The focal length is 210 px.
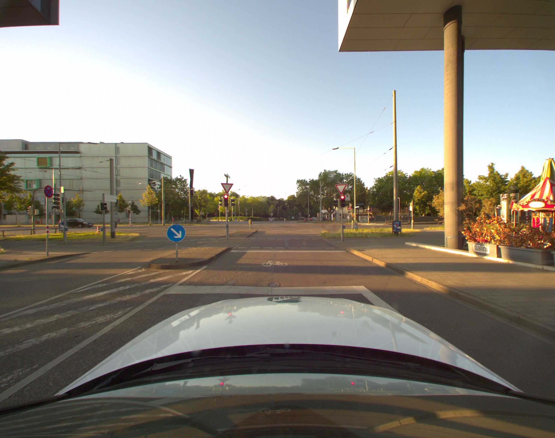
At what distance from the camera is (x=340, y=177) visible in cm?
6814

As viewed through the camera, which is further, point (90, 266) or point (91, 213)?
point (91, 213)

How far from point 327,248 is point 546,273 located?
7.17m

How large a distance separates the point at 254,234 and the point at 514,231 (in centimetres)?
1658

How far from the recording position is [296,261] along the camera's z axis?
7606 millimetres

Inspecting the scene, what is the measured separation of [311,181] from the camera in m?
67.1

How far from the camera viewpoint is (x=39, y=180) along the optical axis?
224 feet

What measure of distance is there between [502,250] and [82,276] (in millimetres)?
12600

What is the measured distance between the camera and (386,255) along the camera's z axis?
26.1ft

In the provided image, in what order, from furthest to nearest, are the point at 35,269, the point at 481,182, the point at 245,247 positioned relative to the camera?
the point at 481,182
the point at 245,247
the point at 35,269

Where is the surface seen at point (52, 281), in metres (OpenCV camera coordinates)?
(-6.18, 1.69, 5.60)

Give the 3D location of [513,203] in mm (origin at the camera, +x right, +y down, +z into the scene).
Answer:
(9199, -569, 8222)

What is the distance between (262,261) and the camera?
25.1ft

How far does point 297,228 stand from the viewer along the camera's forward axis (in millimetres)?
28711

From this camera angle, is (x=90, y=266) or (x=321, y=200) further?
(x=321, y=200)

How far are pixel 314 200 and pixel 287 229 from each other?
4978 cm

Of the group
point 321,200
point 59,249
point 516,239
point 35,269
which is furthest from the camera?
point 321,200

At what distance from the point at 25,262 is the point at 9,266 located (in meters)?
0.48

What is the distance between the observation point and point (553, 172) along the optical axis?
367 inches

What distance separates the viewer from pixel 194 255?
23.6ft

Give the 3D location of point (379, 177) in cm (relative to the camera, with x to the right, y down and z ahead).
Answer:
(3442, -1389, 7304)

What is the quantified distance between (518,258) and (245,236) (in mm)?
14574

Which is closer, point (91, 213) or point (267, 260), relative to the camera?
point (267, 260)
